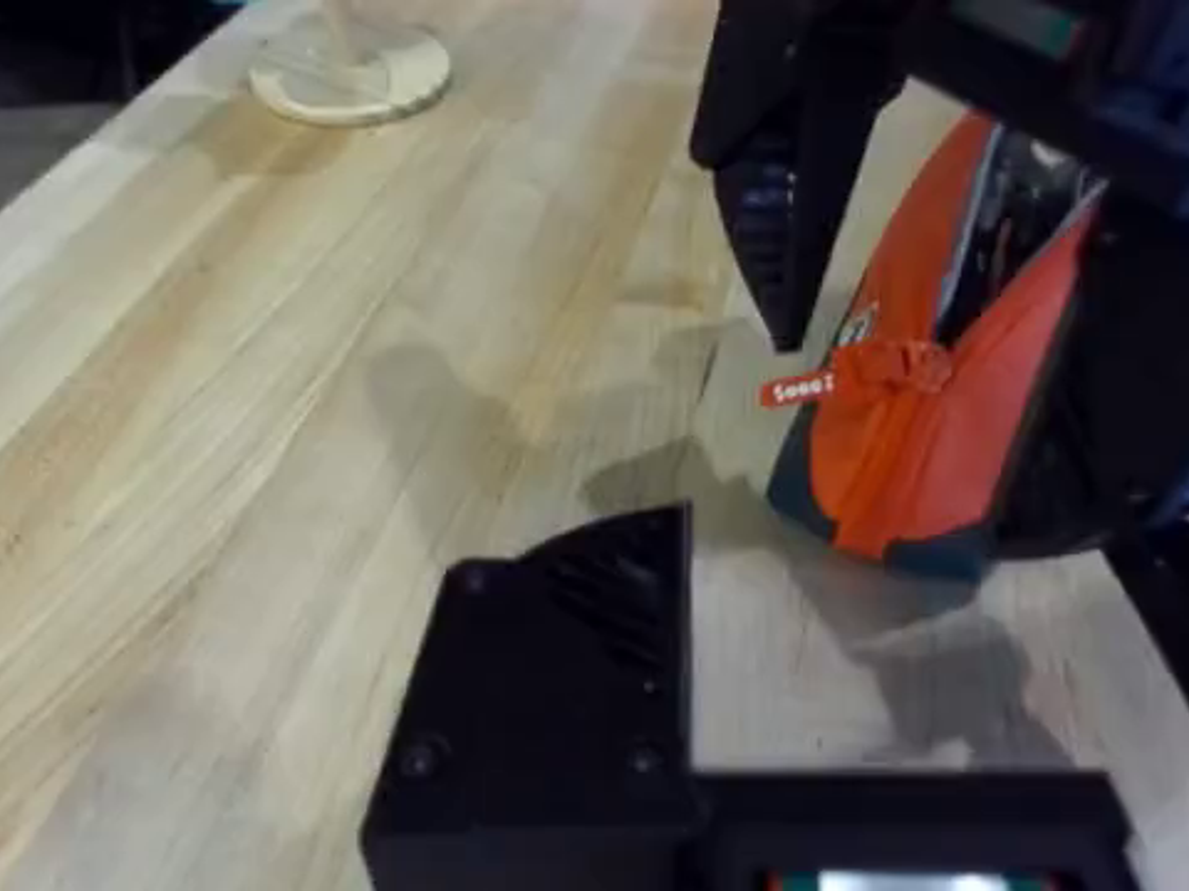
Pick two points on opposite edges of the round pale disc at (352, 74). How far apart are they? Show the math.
True size ≈ 9.7 cm
Edge pixels: (257, 63), (444, 85)
Size in the image = √((444 - 257)² + (85 - 63)²) = 188 px
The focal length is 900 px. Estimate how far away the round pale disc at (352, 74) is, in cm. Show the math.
Depth = focal length × true size / size in the image = 900 × 9.7 / 188 = 46.4 cm
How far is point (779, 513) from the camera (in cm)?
31.5
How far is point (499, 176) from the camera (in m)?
0.43
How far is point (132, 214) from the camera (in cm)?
39.5
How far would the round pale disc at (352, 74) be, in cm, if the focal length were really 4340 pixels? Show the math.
Depth = focal length × true size / size in the image = 4340 × 9.7 / 188 = 223.9 cm
